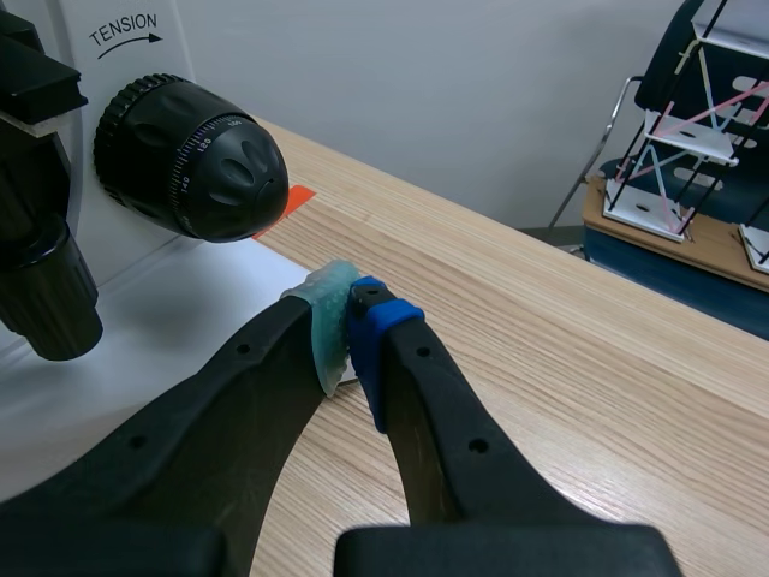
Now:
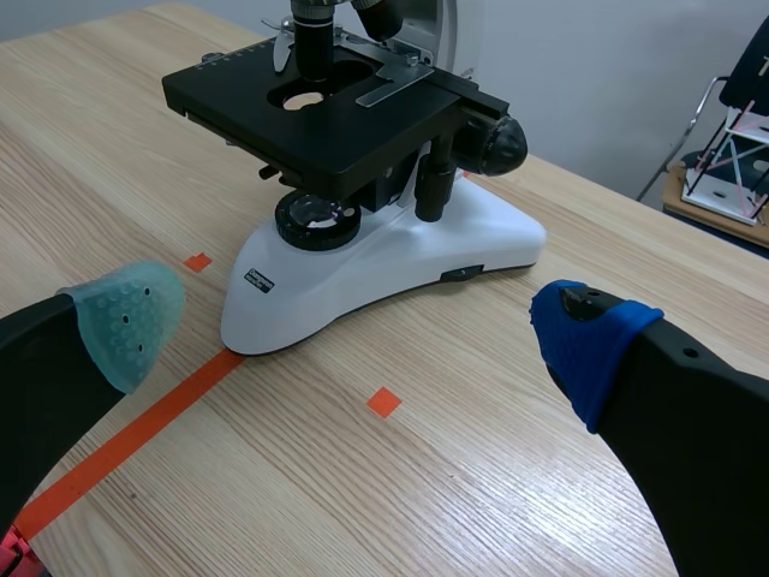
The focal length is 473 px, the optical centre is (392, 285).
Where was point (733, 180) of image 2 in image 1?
[657, 191]
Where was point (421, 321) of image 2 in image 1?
hidden
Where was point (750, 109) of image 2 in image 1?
[669, 112]
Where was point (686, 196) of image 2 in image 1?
[608, 211]
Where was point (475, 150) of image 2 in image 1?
[159, 195]
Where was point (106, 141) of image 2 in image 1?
out of view
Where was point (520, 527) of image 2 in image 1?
out of view
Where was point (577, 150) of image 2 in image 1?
[491, 161]
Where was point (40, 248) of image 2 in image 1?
out of view
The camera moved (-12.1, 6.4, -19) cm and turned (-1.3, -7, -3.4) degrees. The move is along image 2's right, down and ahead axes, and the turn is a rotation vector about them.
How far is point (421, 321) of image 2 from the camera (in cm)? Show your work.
Same point in image 1: hidden, so can't triangulate
Depth by eye: about 40.8 cm
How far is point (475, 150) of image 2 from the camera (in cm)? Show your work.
Same point in image 1: (159, 195)
Lens distortion: small
Corrected for the turn = (159, 195) rotated by (1.3, 7, 3.4) degrees = (232, 177)
Shift in x = 232 - 475 = -243 px
Pixels from centre = 232 - 392 = -160 px
Depth = (focal length * move right - pixels from centre * move ahead) / shift = (473 * (-12.1) - (-160) * (-19)) / (-243) = (-5723.3 - 3040) / (-243) = -8763.3 / (-243) = 36.1 cm
